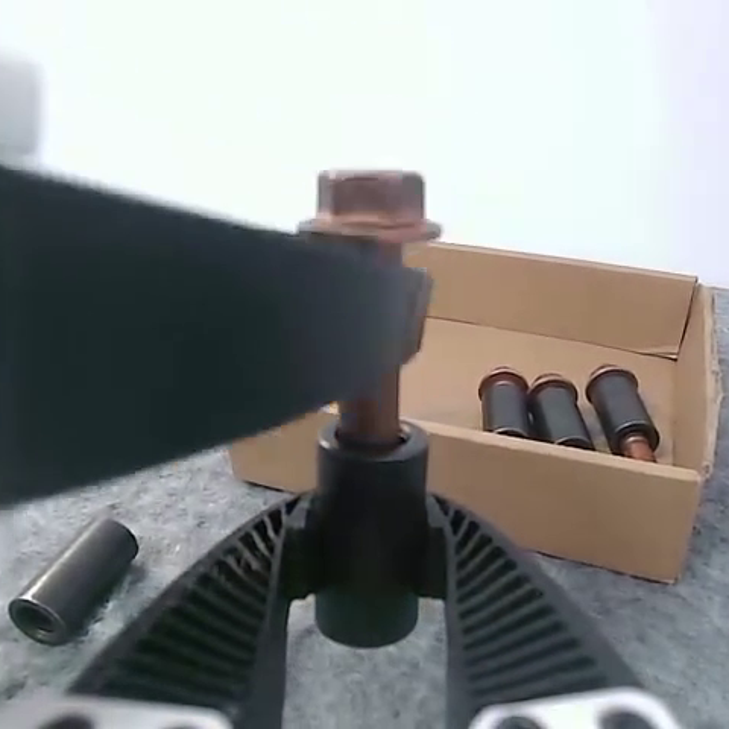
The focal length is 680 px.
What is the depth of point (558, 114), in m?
0.378
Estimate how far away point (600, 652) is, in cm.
8.5
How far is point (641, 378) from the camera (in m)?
0.312
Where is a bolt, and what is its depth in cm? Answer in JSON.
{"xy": [369, 403], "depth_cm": 10.9}
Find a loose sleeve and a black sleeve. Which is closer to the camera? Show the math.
Loose sleeve: pixel (73, 580), depth ≈ 20.1 cm
Black sleeve: pixel (369, 532), depth ≈ 11.2 cm
Compare the depths: 11.2 < 20.1
Closer to the camera: black sleeve
